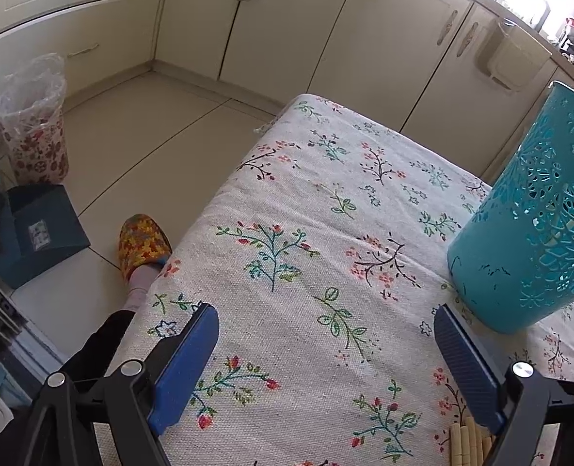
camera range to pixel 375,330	153 mm
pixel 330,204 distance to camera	208 mm
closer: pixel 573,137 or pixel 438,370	Pixel 573,137
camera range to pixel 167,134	891 mm
